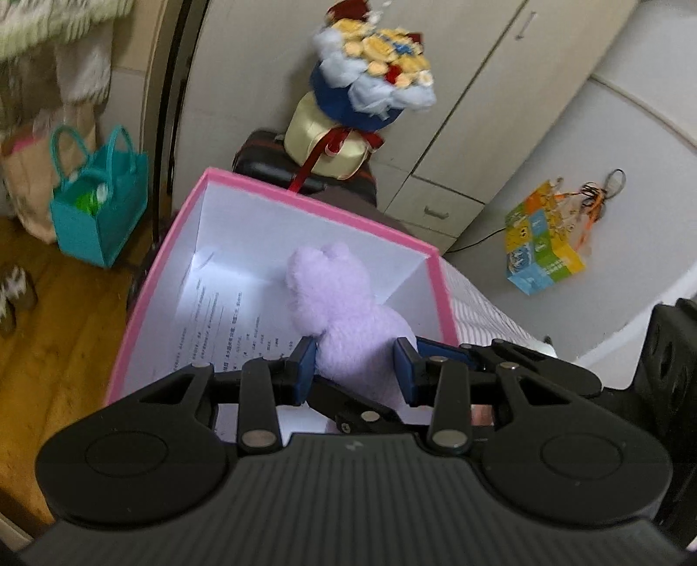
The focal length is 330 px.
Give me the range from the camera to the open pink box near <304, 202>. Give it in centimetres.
Roughly 23.8 cm.

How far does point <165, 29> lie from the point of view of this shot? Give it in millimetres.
Roughly 607 mm.

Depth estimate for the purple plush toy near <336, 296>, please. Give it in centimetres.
Roughly 14.9 cm.

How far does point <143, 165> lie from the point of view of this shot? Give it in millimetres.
Roughly 721 mm.

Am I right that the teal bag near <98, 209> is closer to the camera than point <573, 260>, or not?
Yes.

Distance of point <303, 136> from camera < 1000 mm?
Yes.

